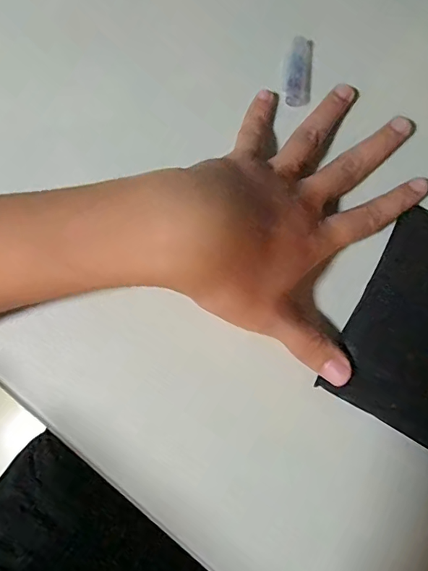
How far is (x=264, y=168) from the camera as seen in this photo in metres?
0.26

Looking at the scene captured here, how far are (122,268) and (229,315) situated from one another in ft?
0.20

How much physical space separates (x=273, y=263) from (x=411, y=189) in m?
0.12

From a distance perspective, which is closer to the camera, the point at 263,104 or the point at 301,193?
the point at 301,193

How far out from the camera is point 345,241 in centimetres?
27.5

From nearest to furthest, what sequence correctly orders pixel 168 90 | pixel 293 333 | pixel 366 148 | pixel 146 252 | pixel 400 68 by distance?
1. pixel 146 252
2. pixel 293 333
3. pixel 366 148
4. pixel 400 68
5. pixel 168 90

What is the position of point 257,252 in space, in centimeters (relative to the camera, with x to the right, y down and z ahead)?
(2.2, -1.6, 22.7)

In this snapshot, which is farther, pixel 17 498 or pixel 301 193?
pixel 17 498

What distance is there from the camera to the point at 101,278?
215mm

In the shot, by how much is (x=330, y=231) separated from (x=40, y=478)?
35.8 centimetres

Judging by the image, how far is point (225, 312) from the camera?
0.23 metres

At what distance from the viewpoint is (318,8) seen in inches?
15.82

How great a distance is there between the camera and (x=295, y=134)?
0.943ft

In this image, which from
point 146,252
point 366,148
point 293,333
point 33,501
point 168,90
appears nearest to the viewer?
point 146,252

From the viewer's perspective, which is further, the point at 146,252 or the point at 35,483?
the point at 35,483

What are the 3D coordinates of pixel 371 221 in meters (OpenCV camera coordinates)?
(0.096, -0.039, 0.277)

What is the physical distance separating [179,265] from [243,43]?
33.9 cm

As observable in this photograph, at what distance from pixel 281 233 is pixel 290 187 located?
0.04 meters

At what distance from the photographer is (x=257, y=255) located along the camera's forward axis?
227 mm

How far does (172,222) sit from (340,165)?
129mm

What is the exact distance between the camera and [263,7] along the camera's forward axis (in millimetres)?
431

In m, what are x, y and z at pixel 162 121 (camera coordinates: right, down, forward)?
(-0.056, -0.178, 0.496)

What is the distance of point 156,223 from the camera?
209 mm
